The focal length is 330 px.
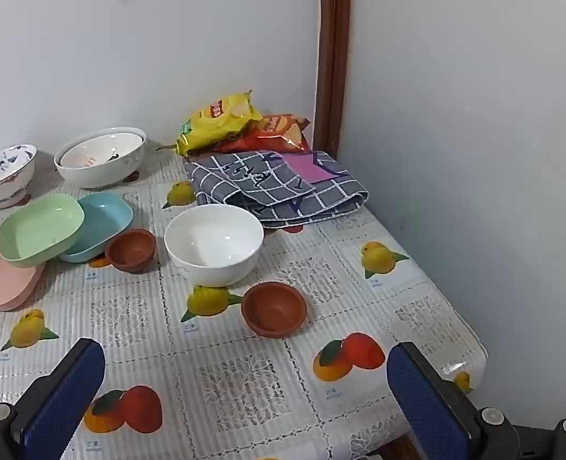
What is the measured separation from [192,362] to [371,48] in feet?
2.212

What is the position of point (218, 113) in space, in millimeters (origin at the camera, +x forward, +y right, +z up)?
(638, -126, 237)

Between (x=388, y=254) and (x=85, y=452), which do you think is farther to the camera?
(x=388, y=254)

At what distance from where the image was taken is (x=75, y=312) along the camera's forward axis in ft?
1.146

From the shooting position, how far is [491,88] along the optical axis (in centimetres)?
39.2

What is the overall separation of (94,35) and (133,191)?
358 millimetres

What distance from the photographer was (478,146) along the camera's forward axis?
446 mm

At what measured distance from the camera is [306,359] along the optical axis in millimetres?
338

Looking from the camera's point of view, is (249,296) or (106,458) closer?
(106,458)

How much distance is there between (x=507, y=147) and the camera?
0.395m

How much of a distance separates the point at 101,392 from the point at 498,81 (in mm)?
640

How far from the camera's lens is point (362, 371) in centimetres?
33.0

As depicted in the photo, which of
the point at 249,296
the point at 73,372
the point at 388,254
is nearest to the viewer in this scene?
the point at 73,372

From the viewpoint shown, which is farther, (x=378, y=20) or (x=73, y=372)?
(x=378, y=20)

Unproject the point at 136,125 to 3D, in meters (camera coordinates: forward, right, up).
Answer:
(0.677, -0.325, 0.241)

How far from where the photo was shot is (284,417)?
285 mm

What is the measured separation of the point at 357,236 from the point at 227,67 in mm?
480

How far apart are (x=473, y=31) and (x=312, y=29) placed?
0.424m

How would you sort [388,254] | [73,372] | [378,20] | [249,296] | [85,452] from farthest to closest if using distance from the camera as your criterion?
[378,20] → [388,254] → [249,296] → [85,452] → [73,372]

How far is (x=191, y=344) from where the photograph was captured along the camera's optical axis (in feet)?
1.104

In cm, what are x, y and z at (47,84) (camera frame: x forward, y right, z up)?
(53.2, -49.1, 32.4)

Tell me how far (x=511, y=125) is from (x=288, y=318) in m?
0.409

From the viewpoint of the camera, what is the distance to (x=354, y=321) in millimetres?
382
